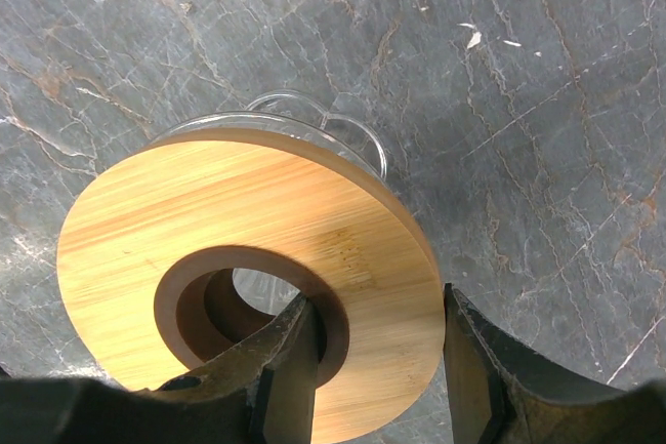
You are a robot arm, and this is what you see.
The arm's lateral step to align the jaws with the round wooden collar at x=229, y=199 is 1.6 inches to the left.
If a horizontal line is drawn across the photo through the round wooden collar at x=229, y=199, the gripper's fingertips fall below it.
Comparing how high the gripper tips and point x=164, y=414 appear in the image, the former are higher.
